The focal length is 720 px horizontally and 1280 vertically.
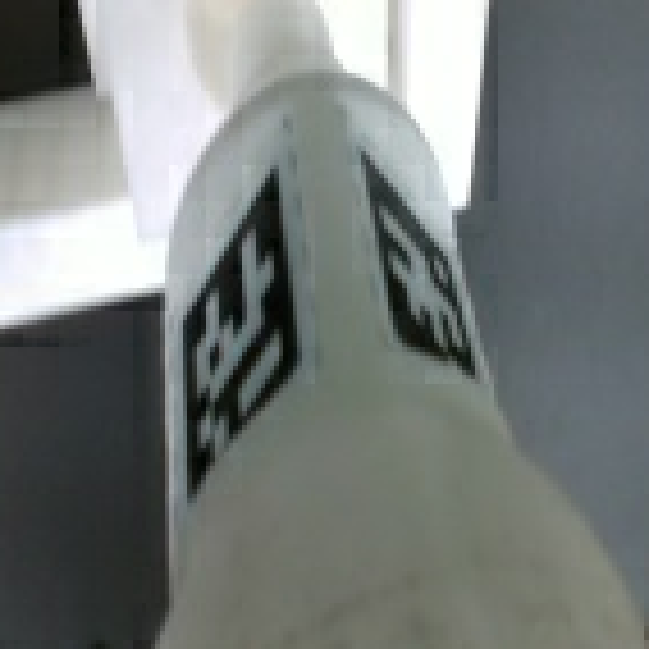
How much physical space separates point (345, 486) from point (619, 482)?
1.061 feet

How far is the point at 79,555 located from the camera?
30.3 cm

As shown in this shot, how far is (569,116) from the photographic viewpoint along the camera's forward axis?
0.25 m

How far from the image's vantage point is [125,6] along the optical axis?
0.14 meters

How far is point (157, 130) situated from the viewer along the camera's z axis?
15.0 centimetres

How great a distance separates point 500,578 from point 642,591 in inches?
15.28

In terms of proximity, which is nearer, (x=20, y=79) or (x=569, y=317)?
(x=20, y=79)

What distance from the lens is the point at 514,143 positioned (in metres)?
0.25

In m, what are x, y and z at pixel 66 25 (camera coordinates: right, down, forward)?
(-0.072, -0.047, 0.207)

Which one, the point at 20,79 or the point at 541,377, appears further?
the point at 541,377

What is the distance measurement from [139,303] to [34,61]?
0.200 feet

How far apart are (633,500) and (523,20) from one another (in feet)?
0.64

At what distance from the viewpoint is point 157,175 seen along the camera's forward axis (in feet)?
0.51

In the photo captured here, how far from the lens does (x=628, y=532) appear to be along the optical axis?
0.38m

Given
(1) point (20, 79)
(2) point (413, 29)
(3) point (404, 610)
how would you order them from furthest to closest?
(1) point (20, 79) > (2) point (413, 29) > (3) point (404, 610)

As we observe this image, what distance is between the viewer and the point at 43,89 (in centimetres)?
21.3

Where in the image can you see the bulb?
[308,317]

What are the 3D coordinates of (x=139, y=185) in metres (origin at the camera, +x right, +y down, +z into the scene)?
(-0.039, -0.016, 0.154)
